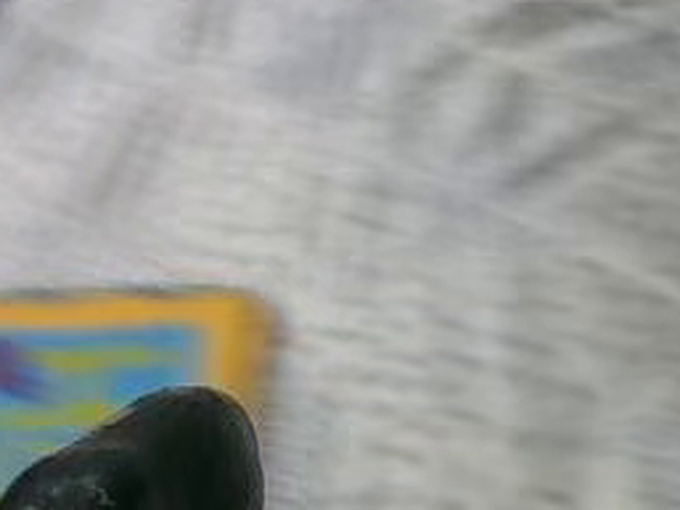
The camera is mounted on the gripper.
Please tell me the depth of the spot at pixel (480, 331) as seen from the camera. Depth: 350 millimetres.
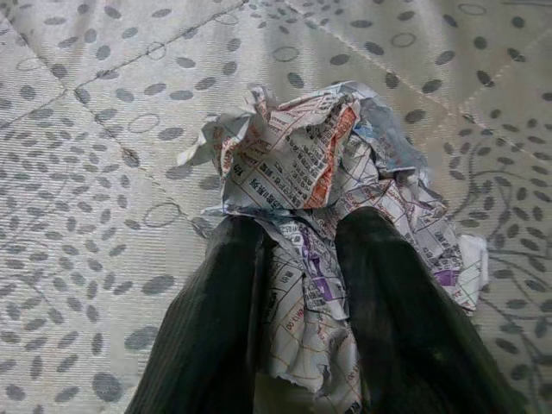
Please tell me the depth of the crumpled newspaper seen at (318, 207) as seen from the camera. Depth: 100 millimetres.
